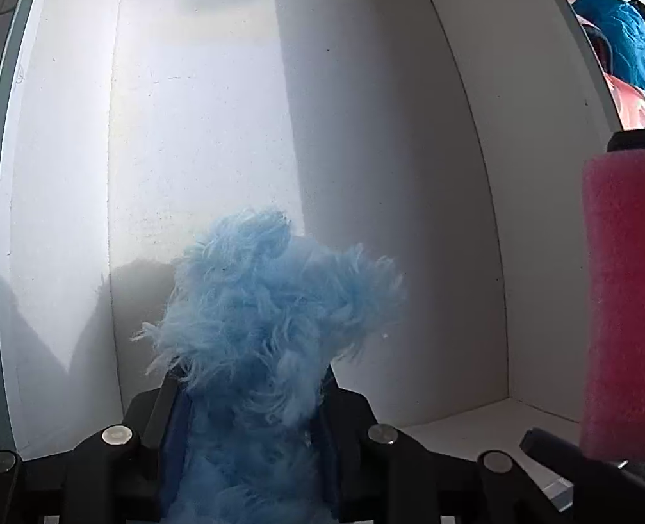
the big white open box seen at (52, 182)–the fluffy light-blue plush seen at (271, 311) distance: 9 cm.
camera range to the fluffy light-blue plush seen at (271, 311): 9 cm.
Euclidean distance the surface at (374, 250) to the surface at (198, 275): 11 cm.
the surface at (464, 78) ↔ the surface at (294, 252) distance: 18 cm.
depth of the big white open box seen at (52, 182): 11 cm.
